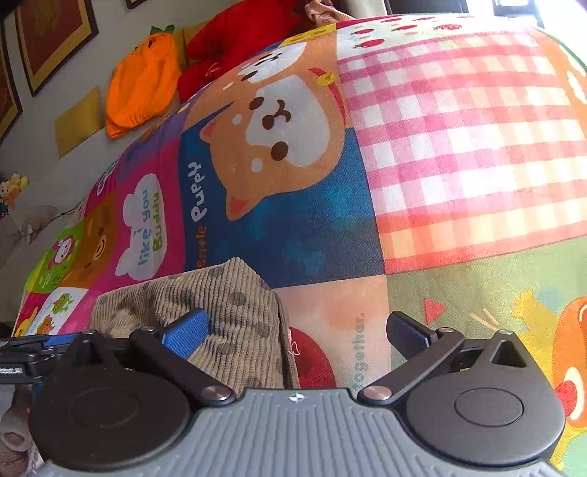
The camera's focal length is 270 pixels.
In this image, the depth of the cartoon-animal patchwork blanket at [440, 154] is roughly 15.7 centimeters.
Of the spot at [384, 197] and the spot at [265, 86], the camera is farther from the spot at [265, 86].
Comparing how far the spot at [469, 211] and the spot at [408, 48] are from the camera, the farther is the spot at [408, 48].
The distance from the spot at [469, 211] to the cartoon-animal patchwork blanket at [440, 154] is 4.2 centimeters.
The spot at [406, 48] sits 17.5 centimeters from the camera.
From the lens, the spot at [335, 238] is about 18.8 centimeters away.
The spot at [281, 95] appears at a camera distance of 21.9 centimeters.
